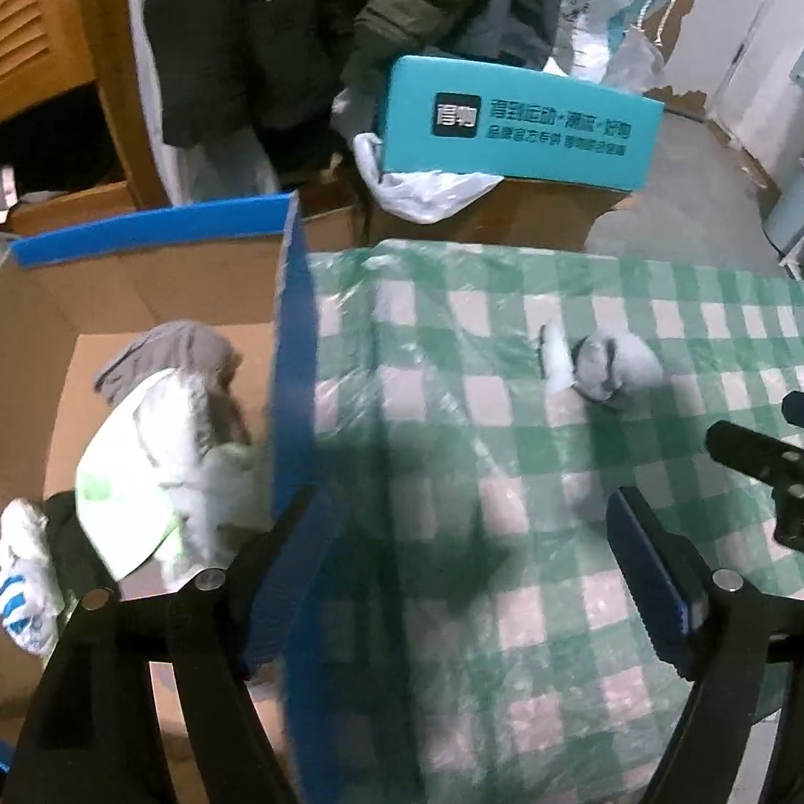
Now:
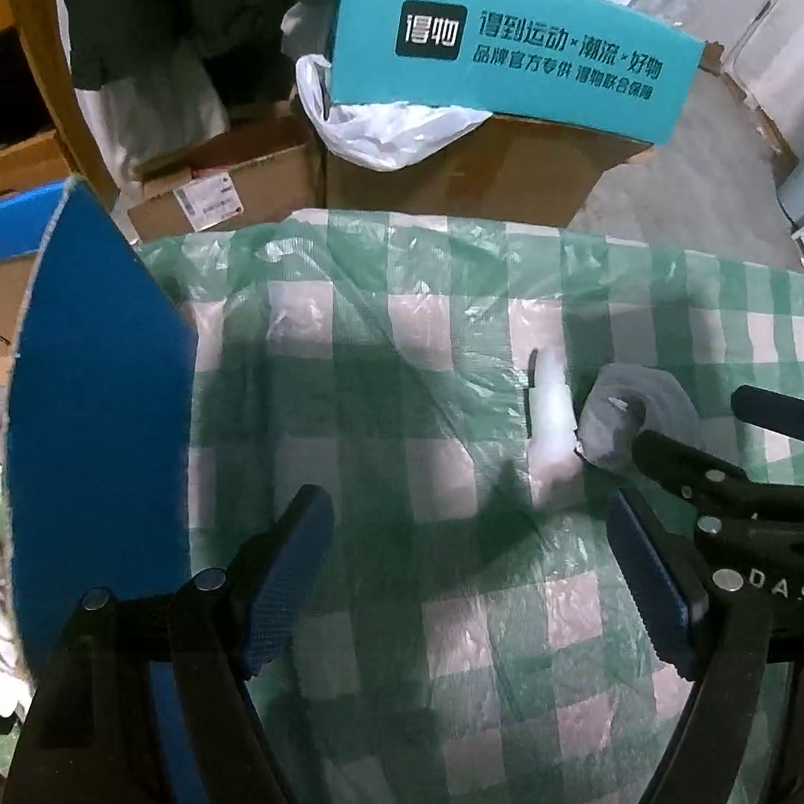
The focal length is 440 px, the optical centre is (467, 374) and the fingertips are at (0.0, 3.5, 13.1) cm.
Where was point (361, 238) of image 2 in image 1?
[427, 257]
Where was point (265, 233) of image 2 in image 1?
[365, 253]
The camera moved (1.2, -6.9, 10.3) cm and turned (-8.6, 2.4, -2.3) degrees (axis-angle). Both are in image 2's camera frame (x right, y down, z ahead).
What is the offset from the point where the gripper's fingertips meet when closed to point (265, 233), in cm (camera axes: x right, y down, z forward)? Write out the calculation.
Same point in image 1: (365, 253)
Lens distortion: too large to triangulate
Estimated depth: about 18.2 cm
Right of the camera: about -9.4 cm
Down from the camera: about -6.5 cm
From the fingertips = (right, down, depth) - fingertips = (-9.4, -6.5, 18.2) - (0.0, 3.5, 13.1) = (-9.4, -10.0, 5.1) cm
Is that point where the fingertips would close? no
